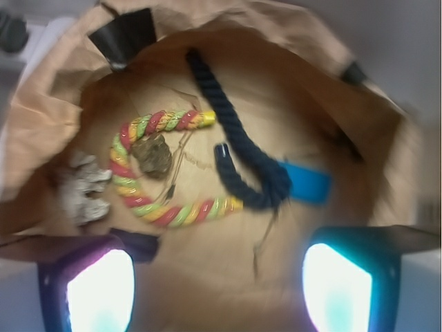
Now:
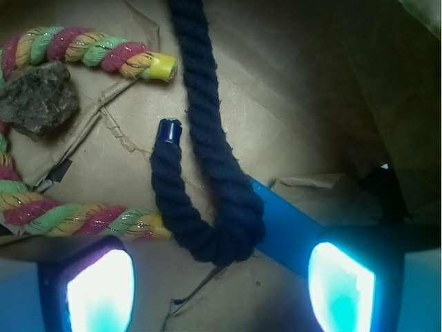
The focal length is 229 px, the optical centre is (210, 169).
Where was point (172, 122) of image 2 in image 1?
[222, 144]
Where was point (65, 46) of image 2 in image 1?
[156, 124]
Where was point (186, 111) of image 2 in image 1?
[225, 136]
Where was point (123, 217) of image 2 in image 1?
[216, 203]
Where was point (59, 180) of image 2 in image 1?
[171, 197]
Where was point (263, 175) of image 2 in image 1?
[279, 156]
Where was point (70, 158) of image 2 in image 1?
[174, 183]
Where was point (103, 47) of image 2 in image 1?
[176, 119]
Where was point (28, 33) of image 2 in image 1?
[132, 123]
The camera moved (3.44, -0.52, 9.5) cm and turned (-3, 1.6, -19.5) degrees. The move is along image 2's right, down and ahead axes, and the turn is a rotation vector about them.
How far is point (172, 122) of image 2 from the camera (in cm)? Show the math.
Match in image 1: (222, 144)
Lens distortion: small
Corrected for the turn = (222, 144) rotated by (3, -1.6, 19.5) degrees = (225, 136)
Disparity in x = 225 - 172 = 53 px
Pixels from centre = 225 - 210 = 15 px
Depth = (focal length * move right - pixels from centre * move ahead) / disparity = (229 * 3.44 - 15 * 9.5) / 53 = (787.76 - 142.5) / 53 = 645.26 / 53 = 12.2 cm
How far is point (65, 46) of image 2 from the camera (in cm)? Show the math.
Match in image 1: (156, 124)
Lens distortion: too large to triangulate
Depth by eye ≈ 10.3 cm
